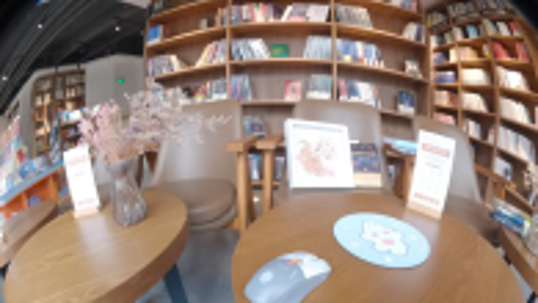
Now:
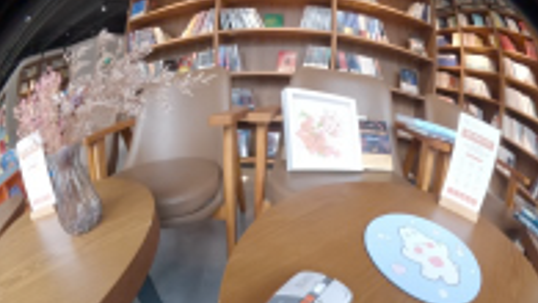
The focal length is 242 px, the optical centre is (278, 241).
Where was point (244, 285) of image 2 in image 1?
[248, 250]
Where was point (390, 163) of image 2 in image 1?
[379, 180]
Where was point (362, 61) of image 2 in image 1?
[361, 87]
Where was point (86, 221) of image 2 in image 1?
[135, 216]
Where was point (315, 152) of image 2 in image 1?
[313, 173]
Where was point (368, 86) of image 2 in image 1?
[360, 113]
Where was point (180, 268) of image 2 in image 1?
[198, 274]
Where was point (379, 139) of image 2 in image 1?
[369, 159]
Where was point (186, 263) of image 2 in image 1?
[203, 269]
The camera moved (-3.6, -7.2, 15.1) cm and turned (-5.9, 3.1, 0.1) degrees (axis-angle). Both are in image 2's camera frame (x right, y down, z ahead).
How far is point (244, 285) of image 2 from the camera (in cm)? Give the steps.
Match in image 1: (248, 250)
Lens distortion: small
Corrected for the turn = (248, 250) rotated by (5.9, -3.1, -0.1) degrees = (235, 225)
Shift in y = 225 - 285 = -60 px
Pixels from centre = 225 - 241 = -16 px
Depth = (focal length * move down - pixels from centre * move ahead) / shift = (242 * (-7.2) - (-16) * 15.1) / (-60) = (-1742.4 - (-241.6)) / (-60) = -1500.8 / (-60) = 25.0 cm
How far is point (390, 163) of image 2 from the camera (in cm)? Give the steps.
Match in image 1: (379, 180)
Lens distortion: too large to triangulate
Estimated depth ~ 83.7 cm
